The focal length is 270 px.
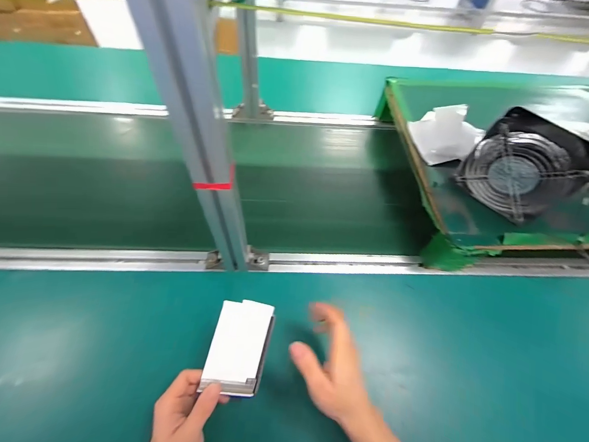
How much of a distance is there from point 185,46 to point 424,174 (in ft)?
1.666

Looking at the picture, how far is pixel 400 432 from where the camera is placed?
0.904 m

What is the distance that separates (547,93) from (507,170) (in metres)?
0.715

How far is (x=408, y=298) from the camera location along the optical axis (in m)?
0.957

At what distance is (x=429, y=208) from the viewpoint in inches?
20.62

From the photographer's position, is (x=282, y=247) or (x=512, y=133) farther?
(x=282, y=247)

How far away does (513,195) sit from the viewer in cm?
46.9

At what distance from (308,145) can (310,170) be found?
72 mm

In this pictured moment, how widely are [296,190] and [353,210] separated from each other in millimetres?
182

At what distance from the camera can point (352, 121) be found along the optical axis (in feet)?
2.661

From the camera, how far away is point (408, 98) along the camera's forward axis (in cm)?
114.5

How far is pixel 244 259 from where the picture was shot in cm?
49.2

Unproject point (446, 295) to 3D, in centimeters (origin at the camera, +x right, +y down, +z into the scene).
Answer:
(49.8, 24.5, 90.0)

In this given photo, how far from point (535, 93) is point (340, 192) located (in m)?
0.744

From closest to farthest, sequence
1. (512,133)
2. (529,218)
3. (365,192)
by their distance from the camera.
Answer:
(512,133) < (529,218) < (365,192)

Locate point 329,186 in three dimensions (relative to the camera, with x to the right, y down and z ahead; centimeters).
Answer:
(10.4, -10.3, 82.7)

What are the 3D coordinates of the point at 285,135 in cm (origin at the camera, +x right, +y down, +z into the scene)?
(-2.6, -24.0, 76.8)

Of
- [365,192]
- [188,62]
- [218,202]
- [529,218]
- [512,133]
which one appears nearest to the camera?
[188,62]

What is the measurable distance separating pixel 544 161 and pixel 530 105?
28.44 inches

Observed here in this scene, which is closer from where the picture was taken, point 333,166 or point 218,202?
point 218,202

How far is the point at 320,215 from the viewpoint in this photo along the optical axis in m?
0.853

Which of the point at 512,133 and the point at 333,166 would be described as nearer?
the point at 512,133

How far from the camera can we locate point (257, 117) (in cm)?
77.0
